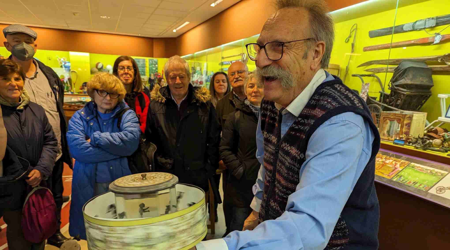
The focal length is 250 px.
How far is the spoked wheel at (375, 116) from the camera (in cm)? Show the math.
Opposite edges: (370, 104), (378, 127)
Real size ~ 23.8 cm
Size in pixels = sqrt((378 - 370)**2 + (127 - 104)**2) = 24 px
Distance from the camera = focal length * real size / size in pixels = 250 * 23.8 / 24 = 247.9 cm
